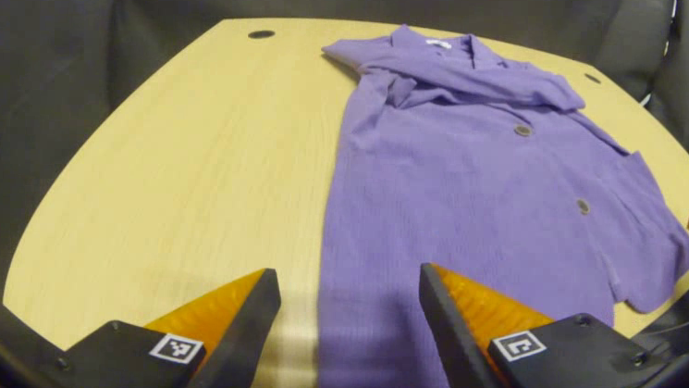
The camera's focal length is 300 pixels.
- Is a purple buttoned garment visible? Write 1 for yes and 0 for no.
- 1
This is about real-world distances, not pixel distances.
- Compute the norm of the vector from the point at (499, 154) to the point at (165, 87). No need to be exact.
- approx 47 centimeters
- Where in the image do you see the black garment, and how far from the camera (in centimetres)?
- I'd need a view that shows the black garment, and this one doesn't.
- Please tell me the depth of the point at (570, 53) as seen from the camera. No need to be exact.
- 65 centimeters from the camera.
